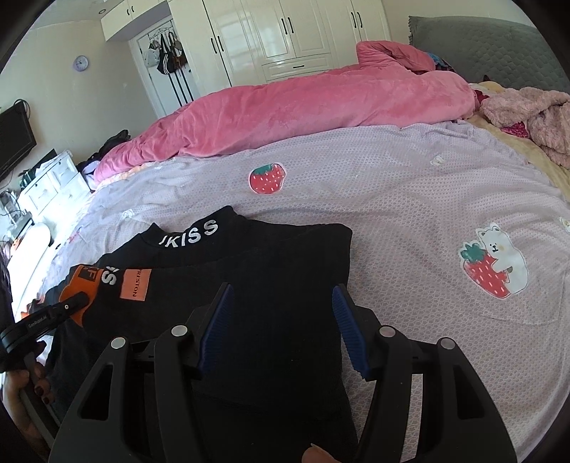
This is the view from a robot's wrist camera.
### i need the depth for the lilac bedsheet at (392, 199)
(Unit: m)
0.231 m

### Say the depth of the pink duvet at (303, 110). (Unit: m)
0.361 m

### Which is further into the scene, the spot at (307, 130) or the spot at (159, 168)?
the spot at (159, 168)

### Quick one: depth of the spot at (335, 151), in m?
0.334 m

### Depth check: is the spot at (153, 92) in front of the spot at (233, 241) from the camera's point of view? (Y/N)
N

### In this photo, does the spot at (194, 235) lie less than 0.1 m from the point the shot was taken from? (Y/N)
N

